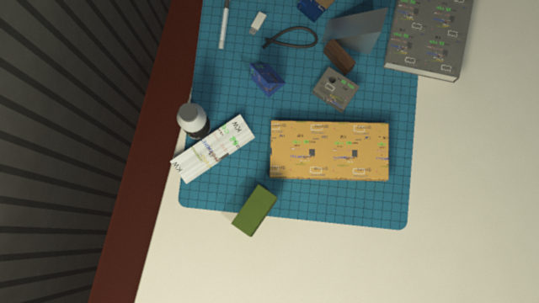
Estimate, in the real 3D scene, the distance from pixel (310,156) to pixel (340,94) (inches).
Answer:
5.0
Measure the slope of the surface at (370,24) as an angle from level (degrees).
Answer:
54
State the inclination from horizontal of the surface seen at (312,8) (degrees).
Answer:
1
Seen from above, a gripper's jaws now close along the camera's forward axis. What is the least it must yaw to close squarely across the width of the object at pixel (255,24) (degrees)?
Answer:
61
